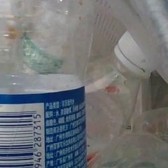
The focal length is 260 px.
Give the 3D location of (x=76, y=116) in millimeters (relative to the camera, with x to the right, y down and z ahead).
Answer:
(-3, 12, 99)

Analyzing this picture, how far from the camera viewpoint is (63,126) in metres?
0.09

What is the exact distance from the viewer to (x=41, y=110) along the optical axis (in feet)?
0.29

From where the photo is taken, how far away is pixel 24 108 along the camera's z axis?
8.7cm

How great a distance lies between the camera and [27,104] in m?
0.09

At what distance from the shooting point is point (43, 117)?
0.09m

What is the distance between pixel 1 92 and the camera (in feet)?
0.28

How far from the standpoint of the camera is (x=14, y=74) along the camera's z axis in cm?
9.3

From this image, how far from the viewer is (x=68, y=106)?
3.78 inches

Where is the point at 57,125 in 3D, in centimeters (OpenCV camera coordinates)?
(-1.0, 1.5, 9.2)
